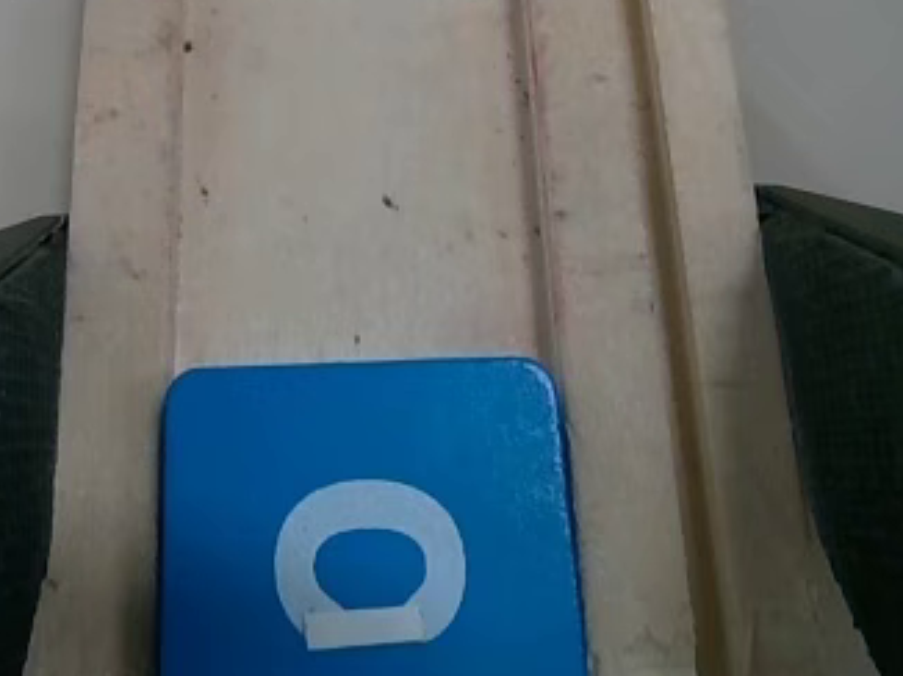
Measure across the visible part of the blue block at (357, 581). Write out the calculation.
Real span: about 3.2 cm
Opposite edges: (161, 588), (574, 574)
Apparent span = sqrt((574 - 161)^2 + (588 - 574)^2) = 413 px
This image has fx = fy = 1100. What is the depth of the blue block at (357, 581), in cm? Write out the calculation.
Depth = focal length * real span / apparent span = 1100 * 3.2 / 413 = 8.5 cm
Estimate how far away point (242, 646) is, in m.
0.08
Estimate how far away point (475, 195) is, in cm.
10.4
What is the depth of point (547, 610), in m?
0.08
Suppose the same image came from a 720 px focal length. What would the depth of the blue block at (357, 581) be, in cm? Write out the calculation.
Depth = focal length * real span / apparent span = 720 * 3.2 / 413 = 5.6 cm
